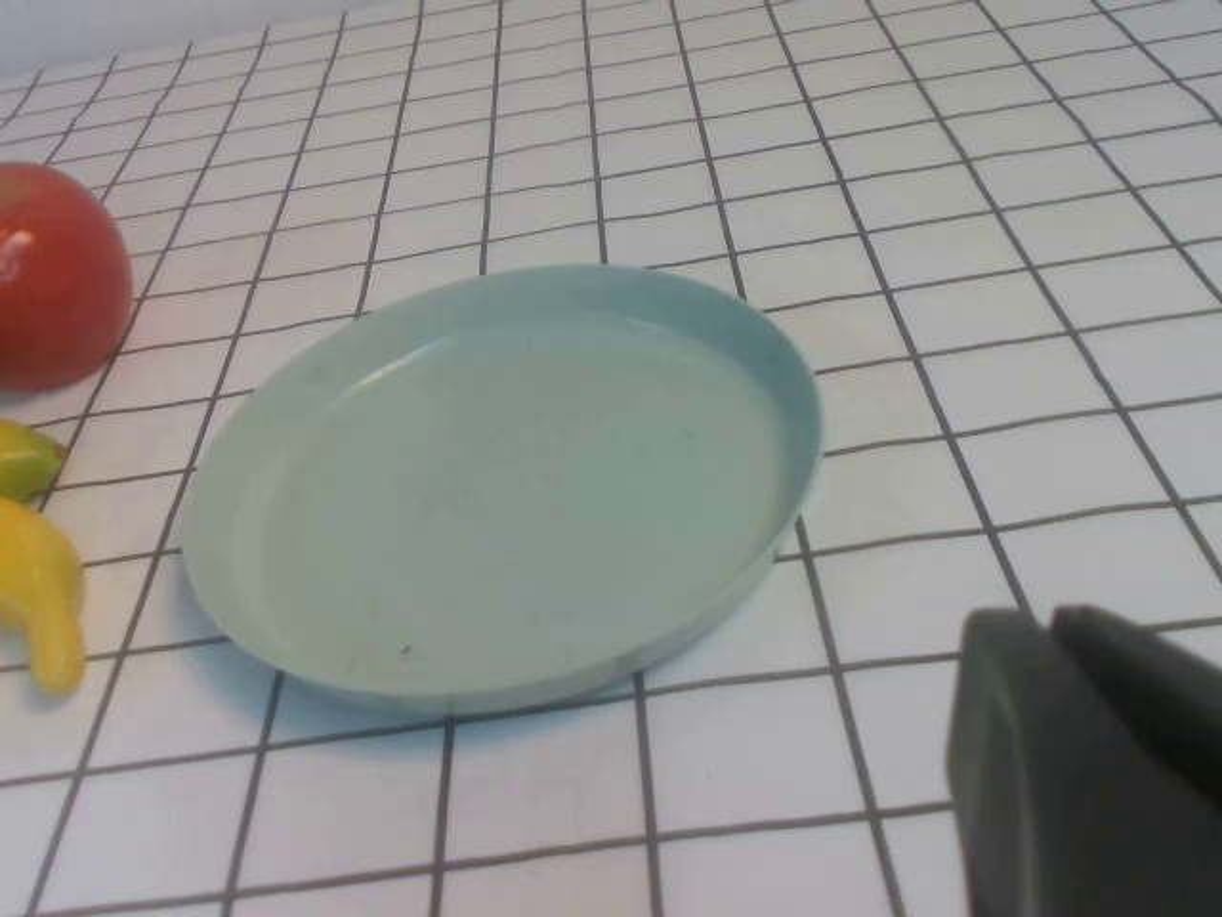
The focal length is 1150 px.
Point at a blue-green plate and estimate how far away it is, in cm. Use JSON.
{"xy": [506, 476], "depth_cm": 37.6}
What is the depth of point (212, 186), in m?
0.58
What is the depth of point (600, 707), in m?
0.31
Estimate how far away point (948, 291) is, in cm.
42.7
